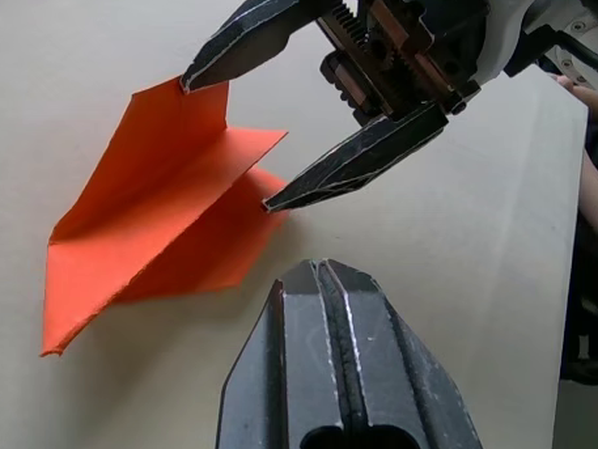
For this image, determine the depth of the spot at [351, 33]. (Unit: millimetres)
210
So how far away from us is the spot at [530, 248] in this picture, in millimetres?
355
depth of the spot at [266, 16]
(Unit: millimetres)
191
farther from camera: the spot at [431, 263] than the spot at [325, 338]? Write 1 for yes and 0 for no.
1
